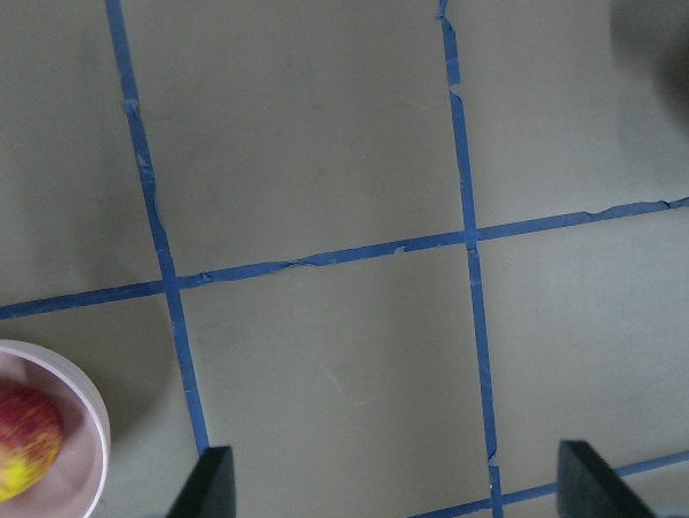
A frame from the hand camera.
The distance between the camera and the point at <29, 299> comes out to 38.5 centimeters.
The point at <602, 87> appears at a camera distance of 41.8 centimeters.
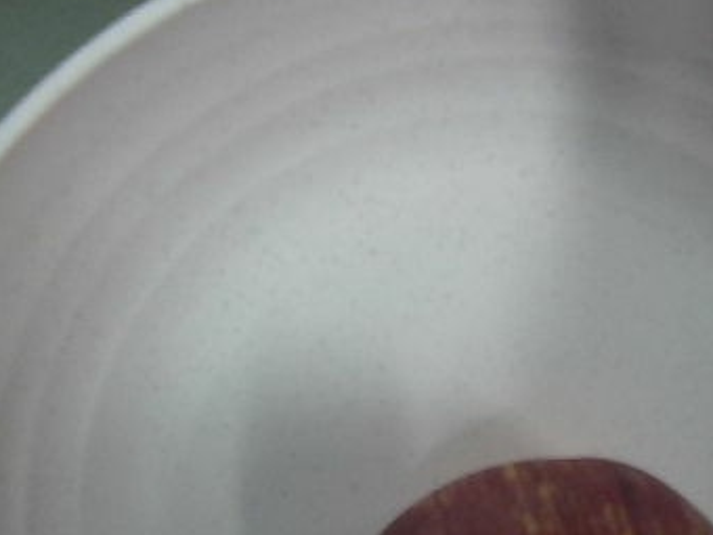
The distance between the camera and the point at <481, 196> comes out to 15.8 centimeters.
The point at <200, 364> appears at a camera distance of 16.3 centimeters.
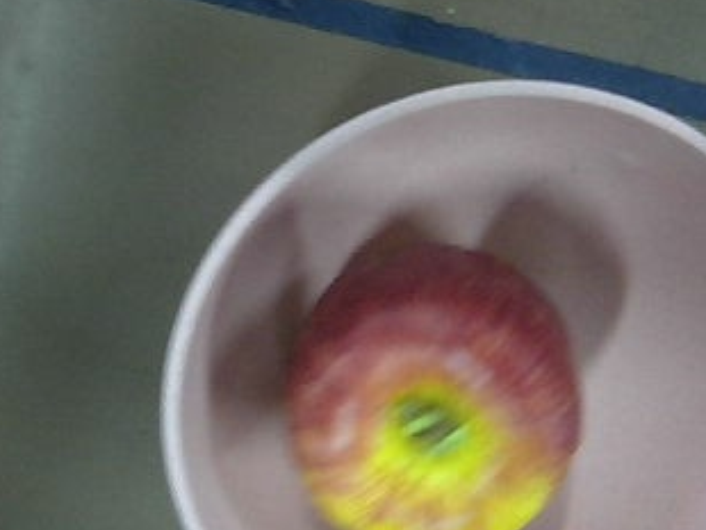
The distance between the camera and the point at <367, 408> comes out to 25.0 centimeters.
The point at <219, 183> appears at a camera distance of 28.6 centimeters.
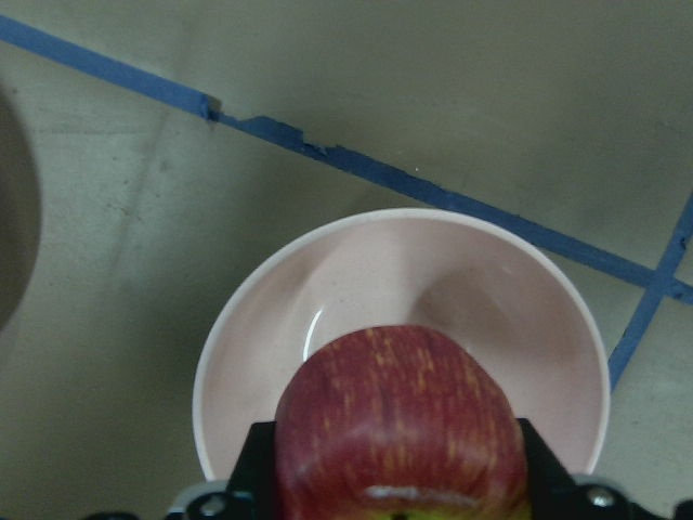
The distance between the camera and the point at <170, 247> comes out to 23.5 centimeters.
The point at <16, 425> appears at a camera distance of 25.0 centimeters.
